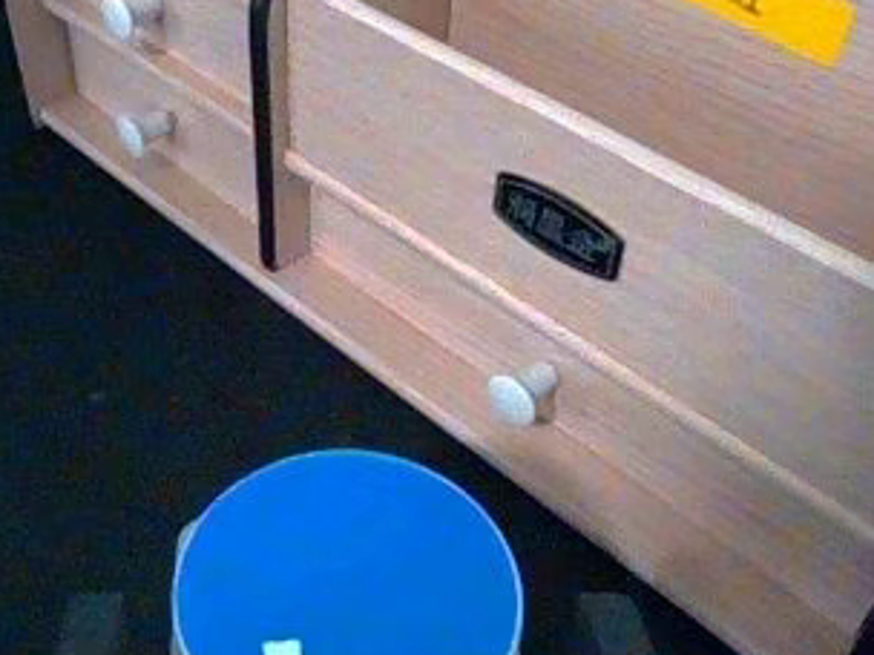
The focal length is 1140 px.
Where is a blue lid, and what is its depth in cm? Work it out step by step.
Position in the image: (346, 604)
Endpoints: (173, 603), (521, 603)
Size in pixels = 521 - 173 = 348 px
Real size ~ 5.3 cm
Depth = focal length * real size / size in pixels = 1140 * 5.3 / 348 = 17.4 cm
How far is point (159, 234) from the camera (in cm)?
32.2
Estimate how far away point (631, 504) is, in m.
0.24
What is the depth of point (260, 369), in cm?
28.3
